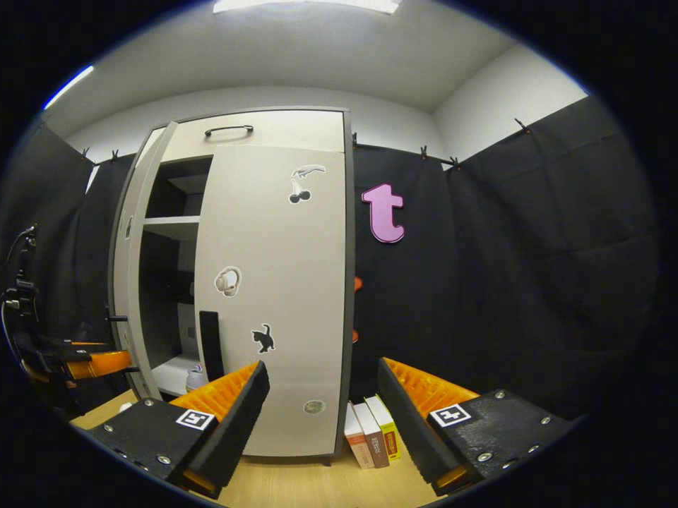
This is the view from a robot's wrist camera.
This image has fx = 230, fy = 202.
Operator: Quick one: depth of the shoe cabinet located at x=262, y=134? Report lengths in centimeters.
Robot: 43.2 cm.
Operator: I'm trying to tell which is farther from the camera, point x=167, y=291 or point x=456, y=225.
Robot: Point x=456, y=225.
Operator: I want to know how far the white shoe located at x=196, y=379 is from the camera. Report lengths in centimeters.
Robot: 39.9 cm.
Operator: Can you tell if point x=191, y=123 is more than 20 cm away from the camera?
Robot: Yep.
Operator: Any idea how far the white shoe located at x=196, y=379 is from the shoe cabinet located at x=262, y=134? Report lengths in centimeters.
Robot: 70.6 cm.
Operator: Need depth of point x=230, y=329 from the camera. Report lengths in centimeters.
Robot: 33.7 cm.
